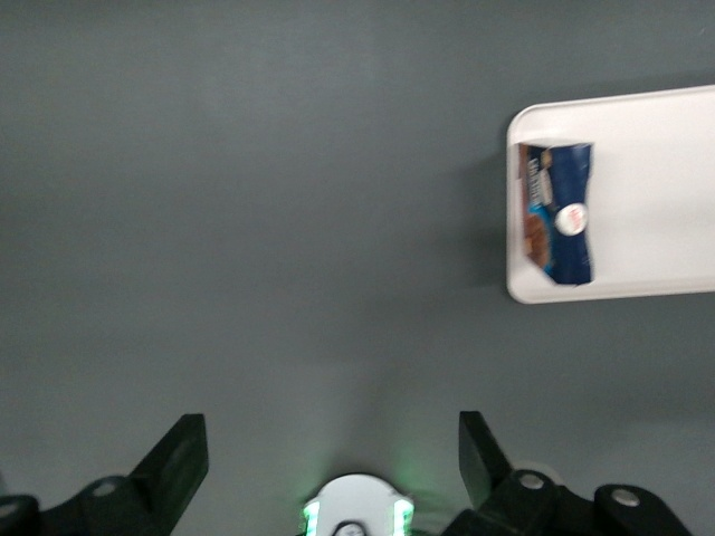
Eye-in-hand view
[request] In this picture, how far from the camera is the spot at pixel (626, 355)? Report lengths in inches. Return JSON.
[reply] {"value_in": 22}
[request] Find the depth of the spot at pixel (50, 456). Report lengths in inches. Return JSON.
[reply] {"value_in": 26}
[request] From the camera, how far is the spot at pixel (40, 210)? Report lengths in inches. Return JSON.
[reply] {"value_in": 21}
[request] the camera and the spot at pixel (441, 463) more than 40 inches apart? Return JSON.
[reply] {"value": false}
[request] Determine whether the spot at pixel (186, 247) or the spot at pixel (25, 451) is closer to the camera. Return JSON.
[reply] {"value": "spot at pixel (186, 247)"}
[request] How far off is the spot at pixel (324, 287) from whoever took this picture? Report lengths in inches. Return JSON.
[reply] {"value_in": 22}
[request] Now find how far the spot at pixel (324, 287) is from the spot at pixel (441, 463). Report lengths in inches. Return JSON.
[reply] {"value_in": 13}
